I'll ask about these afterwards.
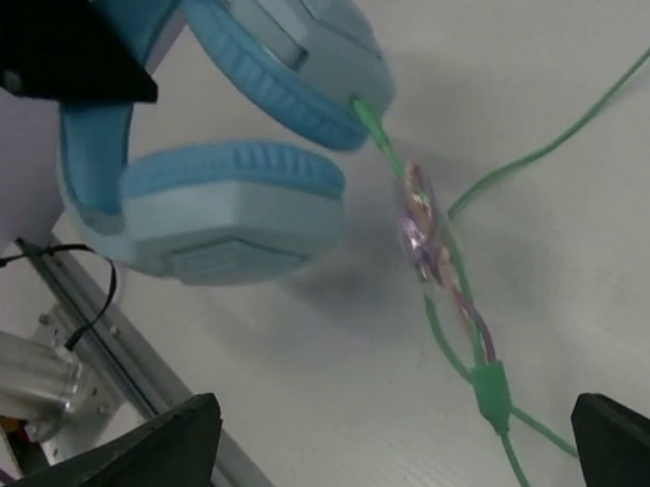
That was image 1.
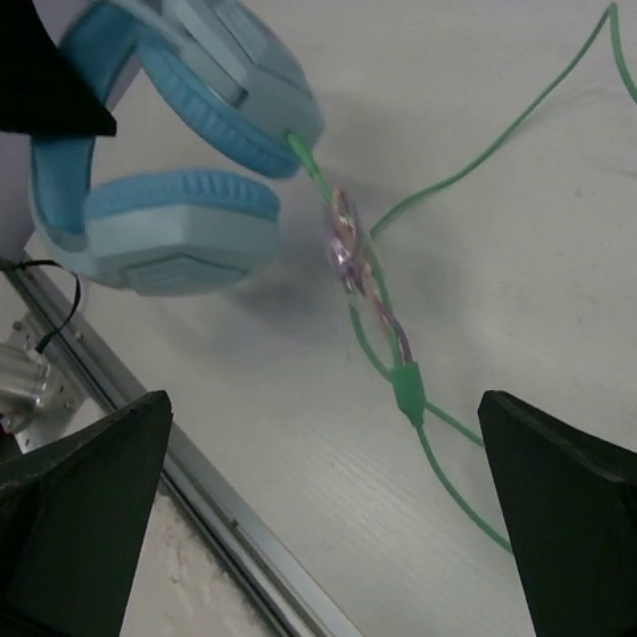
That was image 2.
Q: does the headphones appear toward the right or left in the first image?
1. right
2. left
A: 2. left
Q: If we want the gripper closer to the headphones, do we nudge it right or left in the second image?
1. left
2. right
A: 1. left
